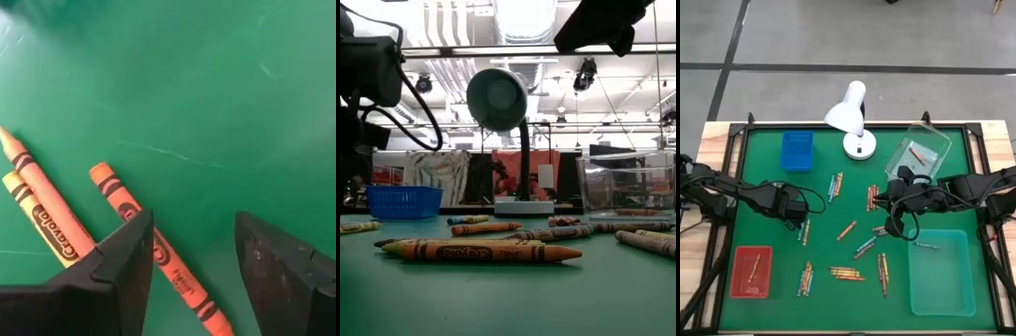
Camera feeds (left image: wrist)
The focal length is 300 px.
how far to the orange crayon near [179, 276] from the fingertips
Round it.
I estimate 1in.

